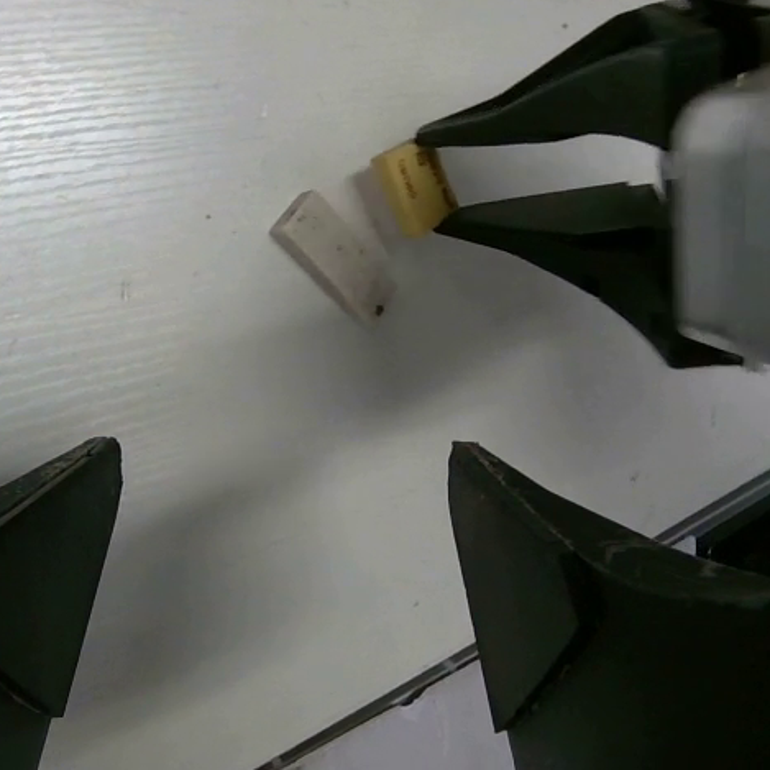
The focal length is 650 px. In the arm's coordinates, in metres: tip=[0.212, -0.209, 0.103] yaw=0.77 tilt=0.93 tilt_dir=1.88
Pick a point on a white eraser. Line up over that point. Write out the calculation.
White eraser: pixel (334, 255)
Going straight down, the gripper lands at: (159, 410)
Offset right in the image ≈ 0.063 m
Offset up in the image ≈ 0.056 m
Image right, in the arm's axes = (cos(yaw), sin(yaw)) = (cos(0.77), sin(0.77)) = (0.718, 0.696)
Image up, in the arm's axes = (-sin(yaw), cos(yaw)) = (-0.696, 0.718)
Move = offset right * image right + offset up * image up = 0.063 * (0.718, 0.696) + 0.056 * (-0.696, 0.718) = (0.006, 0.084) m
New position = tip + move = (0.212, -0.209) + (0.006, 0.084) = (0.218, -0.125) m
Distance to move = sqrt(0.006^2 + 0.084^2) = 0.084 m
Already lined up (within 0.02 m)? 0.084 >= 0.02, so no
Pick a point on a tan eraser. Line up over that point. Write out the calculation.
Tan eraser: pixel (414, 186)
Going straight down, the gripper lands at: (159, 410)
Offset right in the image ≈ 0.087 m
Offset up in the image ≈ 0.081 m
Image right, in the arm's axes = (cos(yaw), sin(yaw)) = (cos(0.77), sin(0.77)) = (0.718, 0.696)
Image up, in the arm's axes = (-sin(yaw), cos(yaw)) = (-0.696, 0.718)
Move = offset right * image right + offset up * image up = 0.087 * (0.718, 0.696) + 0.081 * (-0.696, 0.718) = (0.006, 0.119) m
New position = tip + move = (0.212, -0.209) + (0.006, 0.119) = (0.218, -0.090) m
Distance to move = sqrt(0.006^2 + 0.119^2) = 0.119 m
Already lined up (within 0.02 m)? 0.119 >= 0.02, so no
